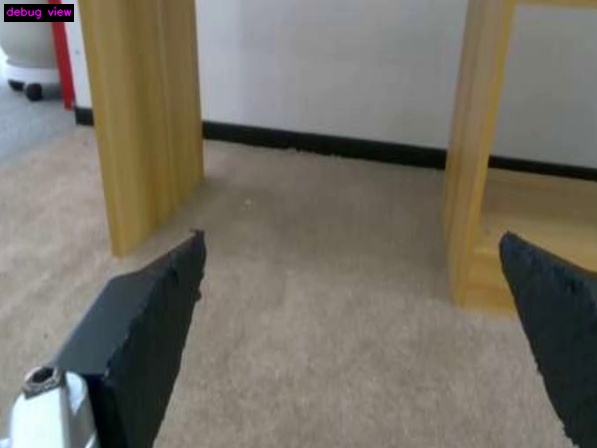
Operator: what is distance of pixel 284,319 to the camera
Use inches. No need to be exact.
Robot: ~29 inches
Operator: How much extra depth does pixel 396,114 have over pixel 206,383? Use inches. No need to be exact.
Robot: ~27 inches
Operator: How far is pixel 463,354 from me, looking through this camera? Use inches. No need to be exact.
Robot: ~26 inches
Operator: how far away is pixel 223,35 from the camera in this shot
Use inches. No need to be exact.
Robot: ~53 inches
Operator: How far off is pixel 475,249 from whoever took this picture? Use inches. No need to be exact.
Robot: ~28 inches
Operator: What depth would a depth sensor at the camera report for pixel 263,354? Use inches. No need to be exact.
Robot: ~26 inches
